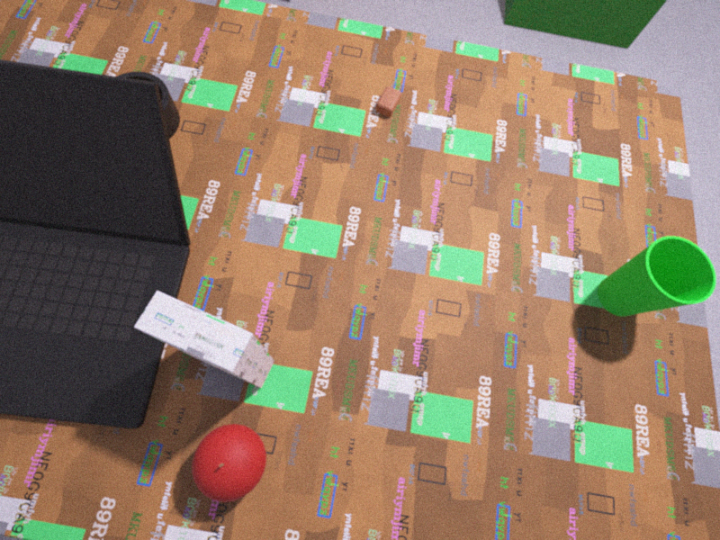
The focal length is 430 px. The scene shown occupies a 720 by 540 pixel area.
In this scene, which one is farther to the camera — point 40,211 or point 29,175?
point 40,211

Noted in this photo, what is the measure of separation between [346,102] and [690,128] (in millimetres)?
1698

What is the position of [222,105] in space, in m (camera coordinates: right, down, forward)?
(-0.209, -0.250, 0.647)

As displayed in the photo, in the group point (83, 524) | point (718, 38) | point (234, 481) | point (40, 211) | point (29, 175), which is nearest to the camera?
point (234, 481)

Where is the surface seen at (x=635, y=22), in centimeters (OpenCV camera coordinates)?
(109.5, -98.0, 168.8)

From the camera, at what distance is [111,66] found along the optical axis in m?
0.656

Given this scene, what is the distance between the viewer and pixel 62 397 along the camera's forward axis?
0.483 m

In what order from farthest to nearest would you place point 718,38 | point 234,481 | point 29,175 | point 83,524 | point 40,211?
1. point 718,38
2. point 40,211
3. point 29,175
4. point 83,524
5. point 234,481

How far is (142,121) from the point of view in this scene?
438 mm

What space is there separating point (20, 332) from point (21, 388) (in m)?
0.066

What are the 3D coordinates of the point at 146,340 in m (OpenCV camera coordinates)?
(-0.257, 0.085, 0.511)

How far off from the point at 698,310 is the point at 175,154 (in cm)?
77.3

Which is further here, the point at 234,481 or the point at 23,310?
the point at 23,310

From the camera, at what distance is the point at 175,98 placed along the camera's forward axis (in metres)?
0.645

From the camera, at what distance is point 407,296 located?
56.8 cm

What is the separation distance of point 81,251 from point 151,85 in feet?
0.828

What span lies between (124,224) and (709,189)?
6.342 ft

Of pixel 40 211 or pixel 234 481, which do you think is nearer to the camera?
pixel 234 481

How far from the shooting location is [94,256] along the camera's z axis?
1.770ft

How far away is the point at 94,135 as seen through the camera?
1.482ft

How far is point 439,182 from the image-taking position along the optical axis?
0.632 meters

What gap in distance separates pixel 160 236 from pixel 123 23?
0.400m

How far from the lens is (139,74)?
597mm
